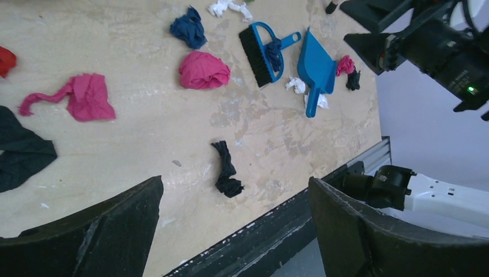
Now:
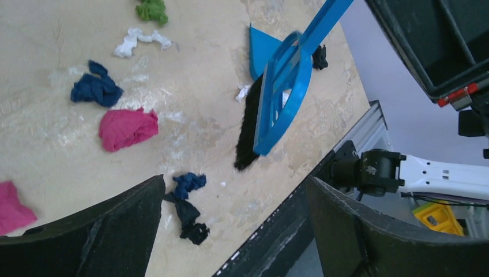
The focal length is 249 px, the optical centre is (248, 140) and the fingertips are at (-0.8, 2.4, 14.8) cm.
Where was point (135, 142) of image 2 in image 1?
[204, 87]
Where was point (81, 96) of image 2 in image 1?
[178, 29]
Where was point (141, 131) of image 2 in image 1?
[216, 76]
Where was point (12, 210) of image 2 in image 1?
[103, 100]
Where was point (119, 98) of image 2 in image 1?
[202, 45]
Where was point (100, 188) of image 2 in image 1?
[164, 115]
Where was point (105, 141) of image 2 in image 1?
[184, 75]
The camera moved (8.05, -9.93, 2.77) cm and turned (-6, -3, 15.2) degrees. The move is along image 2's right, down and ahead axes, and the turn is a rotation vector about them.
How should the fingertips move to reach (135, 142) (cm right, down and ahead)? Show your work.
Same point in image 1: (204, 87)
Lens distortion: small
Corrected for the turn = (204, 87) rotated by (6, 3, -15.2) degrees = (200, 72)
Shift in y = 72 - 142 = -70 px
Pixels from centre = 72 - 140 = -68 px
Depth = (focal length * move down - pixels from centre * move ahead) / shift = (249 * (-9.93) - (-68) * 2.77) / (-70) = (-2472.57 - (-188.36)) / (-70) = -2284.21 / (-70) = 32.6 cm
Right of the camera = (x - centre x) * depth / focal length = (135 - 248) * 32.6 / 249 = -14.8 cm
Down from the camera = (y - centre y) * depth / focal length = (142 - 140) * 32.6 / 249 = 0.3 cm
From the fingertips = (right, down, depth) - fingertips = (-14.8, 0.3, 32.6) - (-0.8, 2.4, 14.8) = (-14.0, -2.1, 17.8) cm
Between the fingers? no
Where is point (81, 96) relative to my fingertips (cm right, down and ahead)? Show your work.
Same point in image 1: (178, 29)
Lens distortion: small
Corrected for the turn = (178, 29) rotated by (6, 3, -15.2) degrees = (158, 20)
Shift in x = 158 - 81 = 77 px
Pixels from centre = 158 - 248 = -90 px
Depth = (focal length * move right - pixels from centre * move ahead) / shift = (249 * 8.05 - (-90) * 2.77) / 77 = (2004.45 - (-249.3)) / 77 = 2253.75 / 77 = 29.3 cm
Right of the camera: about -20.0 cm
Down from the camera: about -5.3 cm
From the fingertips = (right, down, depth) - fingertips = (-20.0, -5.3, 29.3) - (-0.8, 2.4, 14.8) = (-19.2, -7.7, 14.5) cm
Between the fingers? no
